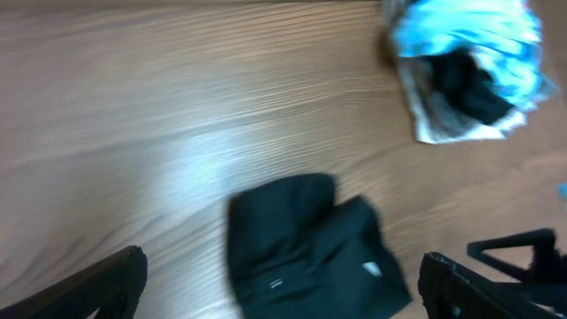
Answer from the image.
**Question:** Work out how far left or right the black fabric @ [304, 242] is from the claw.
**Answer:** 0.024 m to the right.

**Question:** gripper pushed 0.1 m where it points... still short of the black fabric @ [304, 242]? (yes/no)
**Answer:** Yes.

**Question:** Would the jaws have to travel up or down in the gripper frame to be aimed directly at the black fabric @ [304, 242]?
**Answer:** Down.

